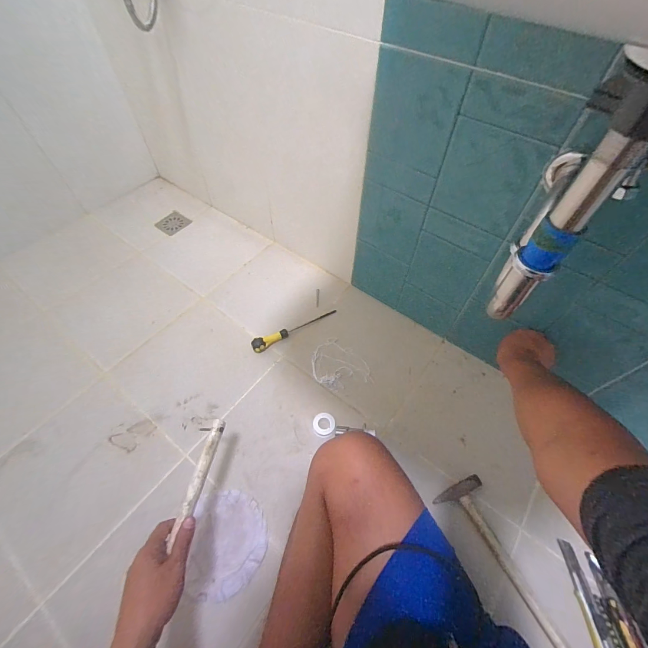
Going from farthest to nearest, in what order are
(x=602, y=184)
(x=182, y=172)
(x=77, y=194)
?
(x=182, y=172)
(x=77, y=194)
(x=602, y=184)

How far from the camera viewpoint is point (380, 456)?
0.554 m

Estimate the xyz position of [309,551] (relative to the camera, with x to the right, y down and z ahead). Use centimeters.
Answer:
(-2.3, 35.9, 51.6)

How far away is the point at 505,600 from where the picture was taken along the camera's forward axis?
1.852 feet

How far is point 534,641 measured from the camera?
529mm

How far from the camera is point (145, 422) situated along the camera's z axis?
2.460ft

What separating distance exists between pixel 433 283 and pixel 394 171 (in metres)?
0.276

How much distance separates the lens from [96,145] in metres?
1.140

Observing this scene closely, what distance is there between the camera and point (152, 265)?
112.6cm

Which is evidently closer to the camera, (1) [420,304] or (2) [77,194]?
(1) [420,304]

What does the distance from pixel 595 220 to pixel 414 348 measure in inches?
17.57

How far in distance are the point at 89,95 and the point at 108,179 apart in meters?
0.251

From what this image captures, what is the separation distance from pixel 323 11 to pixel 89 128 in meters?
0.852

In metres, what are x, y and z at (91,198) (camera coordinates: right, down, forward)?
(-0.793, -0.428, 1.115)

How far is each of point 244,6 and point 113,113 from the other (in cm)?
66.9

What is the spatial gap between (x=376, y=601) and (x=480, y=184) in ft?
2.153

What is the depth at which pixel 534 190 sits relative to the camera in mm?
507

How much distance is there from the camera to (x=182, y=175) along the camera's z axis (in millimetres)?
1211

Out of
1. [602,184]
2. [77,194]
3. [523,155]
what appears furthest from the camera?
[77,194]

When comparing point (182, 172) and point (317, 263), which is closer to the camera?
point (317, 263)

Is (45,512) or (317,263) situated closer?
(45,512)

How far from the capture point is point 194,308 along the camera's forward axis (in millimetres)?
928

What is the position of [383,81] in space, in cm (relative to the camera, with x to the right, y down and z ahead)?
(9.5, -38.8, 52.3)
